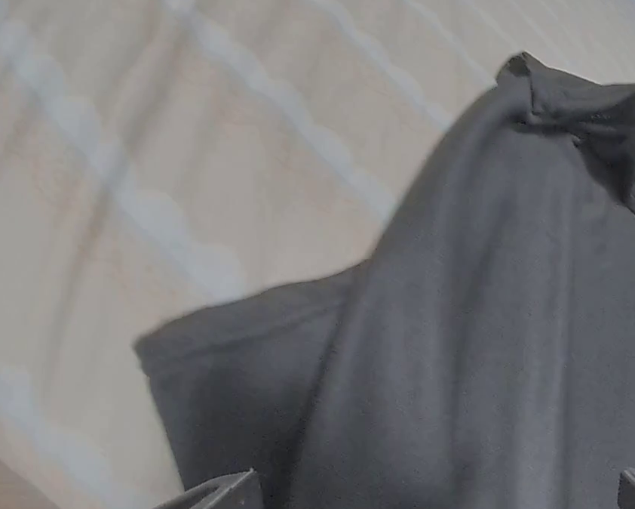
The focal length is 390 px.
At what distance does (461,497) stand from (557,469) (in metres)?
0.06

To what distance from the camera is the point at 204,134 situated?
0.16 meters

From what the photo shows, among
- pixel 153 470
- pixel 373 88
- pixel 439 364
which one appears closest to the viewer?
pixel 153 470

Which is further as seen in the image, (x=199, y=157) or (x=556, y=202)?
(x=556, y=202)

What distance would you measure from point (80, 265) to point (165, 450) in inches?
2.54

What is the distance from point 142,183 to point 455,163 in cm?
13.7

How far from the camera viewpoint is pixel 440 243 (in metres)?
0.16

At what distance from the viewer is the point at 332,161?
17.3 cm

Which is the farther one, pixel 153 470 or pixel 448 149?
pixel 448 149

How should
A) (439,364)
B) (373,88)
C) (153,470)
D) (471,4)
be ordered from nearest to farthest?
(153,470) → (439,364) → (373,88) → (471,4)

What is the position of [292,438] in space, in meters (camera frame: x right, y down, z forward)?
(-0.010, 0.058, 0.121)

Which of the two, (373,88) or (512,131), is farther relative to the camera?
(512,131)

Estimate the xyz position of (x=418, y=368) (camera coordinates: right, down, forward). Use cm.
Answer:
(3.7, 4.4, 14.3)

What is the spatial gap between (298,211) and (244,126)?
0.142 ft

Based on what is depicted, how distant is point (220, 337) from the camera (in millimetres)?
126

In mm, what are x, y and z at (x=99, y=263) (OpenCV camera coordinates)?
(-73, 2, 129)

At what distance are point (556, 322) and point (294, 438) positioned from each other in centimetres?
15.2

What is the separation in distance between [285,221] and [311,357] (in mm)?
53

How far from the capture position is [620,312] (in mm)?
211

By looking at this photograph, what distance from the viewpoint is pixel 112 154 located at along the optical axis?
0.468 ft

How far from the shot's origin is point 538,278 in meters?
0.19

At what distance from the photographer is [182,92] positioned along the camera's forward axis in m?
0.16

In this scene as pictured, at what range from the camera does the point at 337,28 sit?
0.678ft
